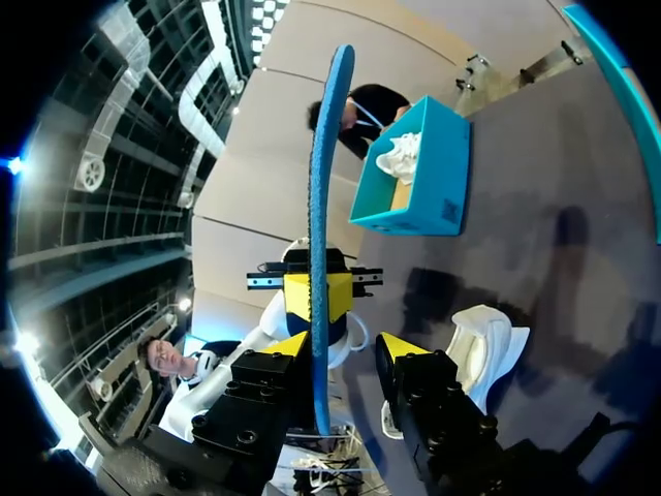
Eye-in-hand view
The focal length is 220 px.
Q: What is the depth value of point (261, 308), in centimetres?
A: 195.5 centimetres
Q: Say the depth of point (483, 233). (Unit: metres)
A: 0.348 metres
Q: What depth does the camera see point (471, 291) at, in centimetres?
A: 34.7 centimetres
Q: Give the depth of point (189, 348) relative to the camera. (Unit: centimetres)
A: 147.3 centimetres
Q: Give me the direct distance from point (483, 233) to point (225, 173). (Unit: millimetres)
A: 1813 millimetres
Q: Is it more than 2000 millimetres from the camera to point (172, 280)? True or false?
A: true
